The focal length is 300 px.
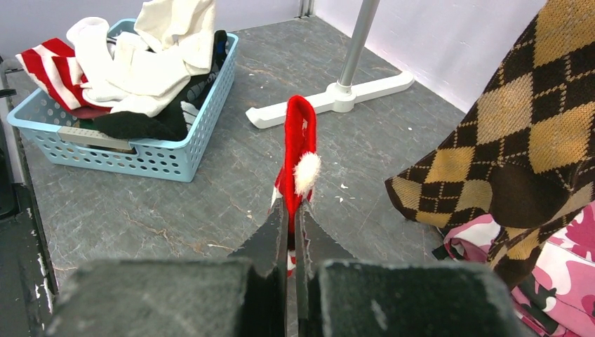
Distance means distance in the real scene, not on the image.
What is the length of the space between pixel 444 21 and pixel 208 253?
0.622 metres

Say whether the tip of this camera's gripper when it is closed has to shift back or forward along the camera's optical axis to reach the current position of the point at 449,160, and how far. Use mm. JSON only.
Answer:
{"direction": "forward", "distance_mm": 98}

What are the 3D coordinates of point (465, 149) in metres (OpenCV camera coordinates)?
(0.130, -0.016, 0.231)

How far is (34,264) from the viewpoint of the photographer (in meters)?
0.318

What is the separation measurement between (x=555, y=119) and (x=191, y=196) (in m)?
0.373

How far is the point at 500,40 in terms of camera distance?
21.44 inches

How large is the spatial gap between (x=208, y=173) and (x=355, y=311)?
1.378 feet

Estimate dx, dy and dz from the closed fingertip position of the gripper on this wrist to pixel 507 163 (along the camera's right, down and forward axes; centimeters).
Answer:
(15.0, -2.1, 6.2)

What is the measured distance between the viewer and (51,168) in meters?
0.403

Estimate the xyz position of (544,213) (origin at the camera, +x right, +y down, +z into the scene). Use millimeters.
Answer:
(162, 28, 196)

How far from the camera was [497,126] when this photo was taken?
20.5cm

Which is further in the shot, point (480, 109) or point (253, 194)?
point (253, 194)

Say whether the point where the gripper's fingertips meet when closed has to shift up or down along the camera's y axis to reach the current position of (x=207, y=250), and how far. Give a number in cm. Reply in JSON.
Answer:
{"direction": "down", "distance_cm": 7.8}

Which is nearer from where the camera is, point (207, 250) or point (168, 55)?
point (207, 250)

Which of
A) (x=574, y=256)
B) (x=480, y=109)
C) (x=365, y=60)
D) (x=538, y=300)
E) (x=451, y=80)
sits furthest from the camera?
(x=365, y=60)

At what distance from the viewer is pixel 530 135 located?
19.2 cm

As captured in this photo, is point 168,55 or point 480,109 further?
point 168,55

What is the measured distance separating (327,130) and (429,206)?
0.880 feet

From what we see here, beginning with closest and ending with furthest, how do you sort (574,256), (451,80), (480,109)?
1. (480,109)
2. (574,256)
3. (451,80)

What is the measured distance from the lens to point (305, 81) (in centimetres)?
61.8

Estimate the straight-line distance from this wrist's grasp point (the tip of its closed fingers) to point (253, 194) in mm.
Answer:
271

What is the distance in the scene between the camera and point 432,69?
0.666 meters

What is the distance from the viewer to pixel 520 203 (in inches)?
8.08

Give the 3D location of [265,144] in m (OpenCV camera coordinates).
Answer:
(-0.048, -0.039, 0.480)

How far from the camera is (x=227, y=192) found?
16.19 inches

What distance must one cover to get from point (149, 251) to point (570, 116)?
0.387m

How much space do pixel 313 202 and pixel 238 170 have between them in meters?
0.118
